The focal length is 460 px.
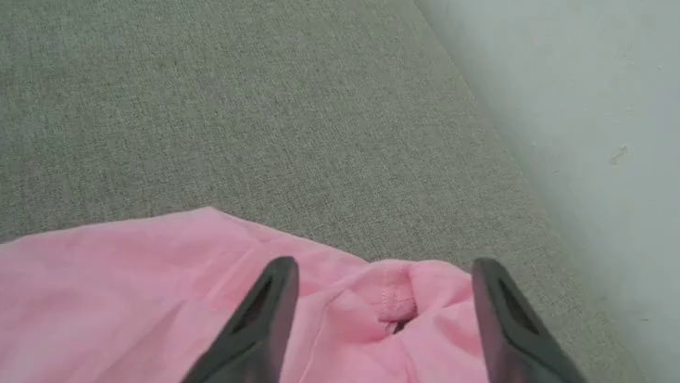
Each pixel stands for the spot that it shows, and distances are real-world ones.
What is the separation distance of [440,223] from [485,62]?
231mm

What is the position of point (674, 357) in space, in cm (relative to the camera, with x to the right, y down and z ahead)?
(26.6, 13.2, 33.0)

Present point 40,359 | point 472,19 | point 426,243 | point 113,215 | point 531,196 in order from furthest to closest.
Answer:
point 472,19 → point 531,196 → point 426,243 → point 113,215 → point 40,359

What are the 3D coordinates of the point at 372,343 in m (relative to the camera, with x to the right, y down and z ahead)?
(0.014, 0.067, 0.196)

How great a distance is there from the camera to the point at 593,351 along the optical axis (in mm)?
252

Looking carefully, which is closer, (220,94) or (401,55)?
(220,94)

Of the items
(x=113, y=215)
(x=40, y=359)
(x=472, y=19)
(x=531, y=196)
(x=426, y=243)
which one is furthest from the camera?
(x=472, y=19)

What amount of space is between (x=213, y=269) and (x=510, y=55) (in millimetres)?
326

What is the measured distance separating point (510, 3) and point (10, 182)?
36.8 centimetres

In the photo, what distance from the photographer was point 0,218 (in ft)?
0.648

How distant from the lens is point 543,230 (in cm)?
29.0

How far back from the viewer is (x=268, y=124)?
0.844 feet

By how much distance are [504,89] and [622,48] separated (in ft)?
0.393

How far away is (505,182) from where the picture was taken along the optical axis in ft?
0.988

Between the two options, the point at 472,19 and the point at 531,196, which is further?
the point at 472,19

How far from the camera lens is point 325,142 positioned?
0.863 feet

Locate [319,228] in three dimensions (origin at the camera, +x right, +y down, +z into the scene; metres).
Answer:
(-0.011, 0.019, 0.234)

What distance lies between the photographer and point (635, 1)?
0.286 meters

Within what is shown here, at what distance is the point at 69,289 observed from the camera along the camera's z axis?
6.60 inches

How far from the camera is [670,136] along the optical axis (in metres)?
0.290

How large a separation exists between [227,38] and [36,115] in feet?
0.356

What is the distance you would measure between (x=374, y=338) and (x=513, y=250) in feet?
0.395
